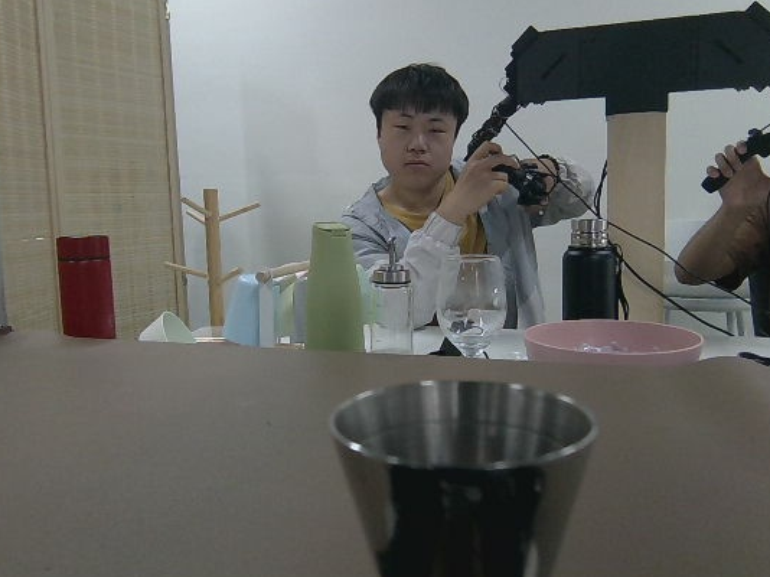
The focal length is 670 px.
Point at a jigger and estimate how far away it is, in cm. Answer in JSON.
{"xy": [465, 469], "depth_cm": 9.7}
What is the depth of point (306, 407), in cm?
51.2
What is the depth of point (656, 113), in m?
1.123
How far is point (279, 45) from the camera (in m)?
2.700
